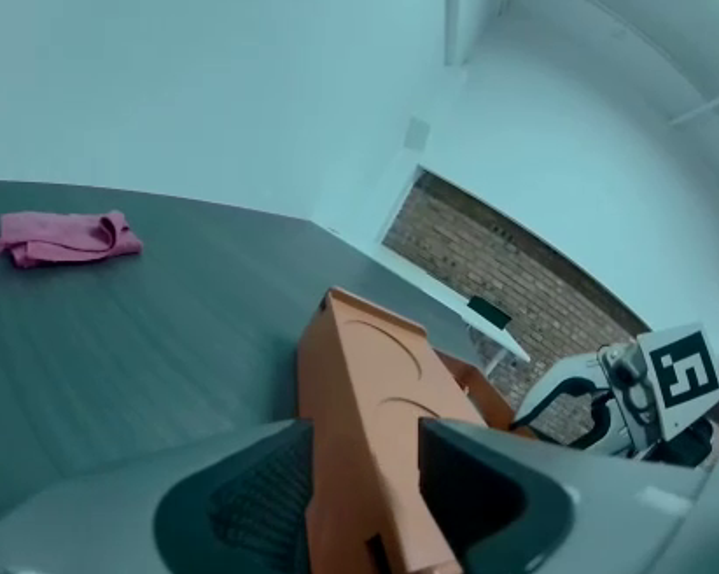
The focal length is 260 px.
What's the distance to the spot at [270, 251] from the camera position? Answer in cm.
51.3 centimetres.
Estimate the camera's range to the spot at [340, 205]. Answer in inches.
52.6 inches.
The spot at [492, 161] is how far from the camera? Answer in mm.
1525 millimetres.
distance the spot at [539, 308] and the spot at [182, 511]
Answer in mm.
2139 millimetres.
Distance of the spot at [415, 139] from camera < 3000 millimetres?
Yes.
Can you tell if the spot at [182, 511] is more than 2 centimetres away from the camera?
Yes.
